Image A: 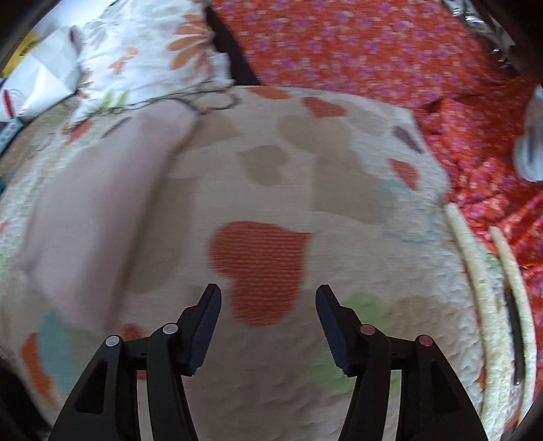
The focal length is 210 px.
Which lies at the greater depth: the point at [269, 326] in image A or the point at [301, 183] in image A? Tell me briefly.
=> That would be the point at [301, 183] in image A.
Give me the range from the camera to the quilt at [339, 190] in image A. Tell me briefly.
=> Roughly 22.4 centimeters.
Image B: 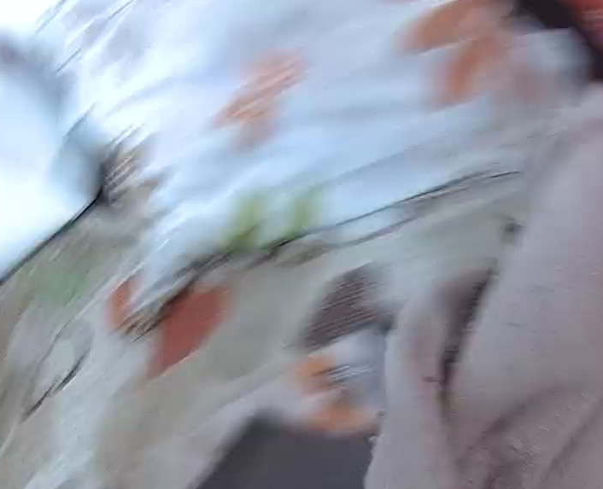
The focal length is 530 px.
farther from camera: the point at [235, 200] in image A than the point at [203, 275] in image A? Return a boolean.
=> true
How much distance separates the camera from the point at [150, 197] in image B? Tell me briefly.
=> It's 48.7 centimeters away.
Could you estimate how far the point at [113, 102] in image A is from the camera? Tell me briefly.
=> About 30.6 centimeters.
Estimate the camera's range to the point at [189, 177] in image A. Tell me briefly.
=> Its depth is about 21.2 centimeters.
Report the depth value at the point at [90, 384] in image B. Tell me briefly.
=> It's 46.1 centimeters away.
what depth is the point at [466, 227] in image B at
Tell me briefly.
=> That's 34.8 centimeters.
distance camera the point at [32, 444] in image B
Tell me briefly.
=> That's 44.6 centimeters.
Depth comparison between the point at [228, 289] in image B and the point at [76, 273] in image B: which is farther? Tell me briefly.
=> The point at [76, 273] in image B is the farther one.
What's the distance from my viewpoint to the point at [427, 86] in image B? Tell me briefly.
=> It's roughly 35.5 centimeters from the lens.
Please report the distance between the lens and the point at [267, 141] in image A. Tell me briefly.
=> 25.6 centimeters from the camera.
